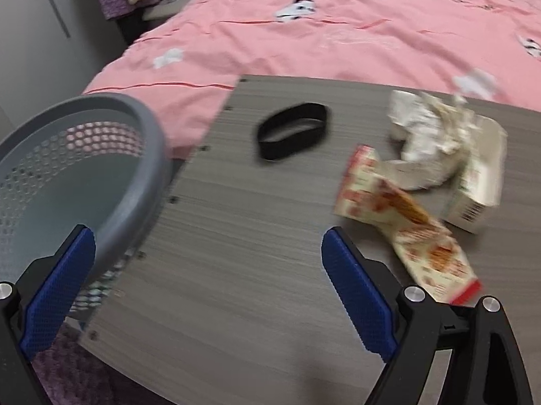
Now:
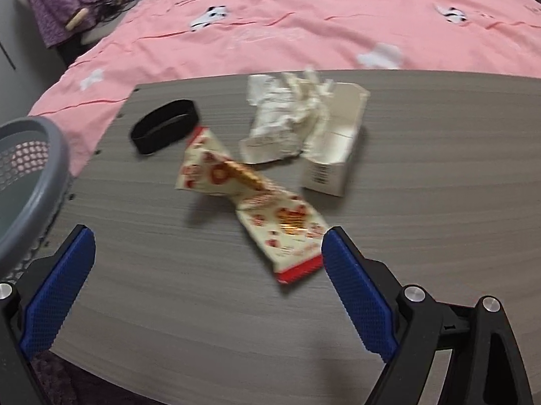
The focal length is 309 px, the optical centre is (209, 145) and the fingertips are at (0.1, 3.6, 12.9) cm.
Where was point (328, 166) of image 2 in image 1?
[484, 206]
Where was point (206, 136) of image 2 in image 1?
[372, 158]
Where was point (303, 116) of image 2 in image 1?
[452, 147]
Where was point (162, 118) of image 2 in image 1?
[287, 120]
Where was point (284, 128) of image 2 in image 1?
[434, 156]
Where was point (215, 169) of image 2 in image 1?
[380, 197]
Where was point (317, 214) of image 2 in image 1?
[461, 252]
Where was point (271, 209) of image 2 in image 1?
[428, 244]
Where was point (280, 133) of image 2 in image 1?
[430, 161]
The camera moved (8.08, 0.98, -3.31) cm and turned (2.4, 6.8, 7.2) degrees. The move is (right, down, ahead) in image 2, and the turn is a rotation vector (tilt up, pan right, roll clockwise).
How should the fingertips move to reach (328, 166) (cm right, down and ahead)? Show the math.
Match in image 1: (484, 206)
Lens distortion: too large to triangulate
Depth ≈ 17.8 cm
Right of the camera ≈ 7.3 cm
Down from the camera ≈ 1.3 cm
Offset = (right, down, depth) − fingertips = (7.3, 1.3, 17.8) − (0.1, 3.6, 12.9) = (7.2, -2.3, 4.9) cm
Between the fingers? no
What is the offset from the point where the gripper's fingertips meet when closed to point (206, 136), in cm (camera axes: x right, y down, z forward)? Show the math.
Match in image 1: (372, 158)
Lens distortion: too large to triangulate
Depth ≈ 21.1 cm
Right of the camera = (x − centre x) × depth ÷ focal length = (206 − 209) × 21.1 ÷ 309 = -0.2 cm
Down from the camera = (y − centre y) × depth ÷ focal length = (136 − 145) × 21.1 ÷ 309 = -0.6 cm
Offset = (right, down, depth) − fingertips = (-0.2, -0.6, 21.1) − (0.1, 3.6, 12.9) = (-0.3, -4.2, 8.2) cm
Between the fingers? no
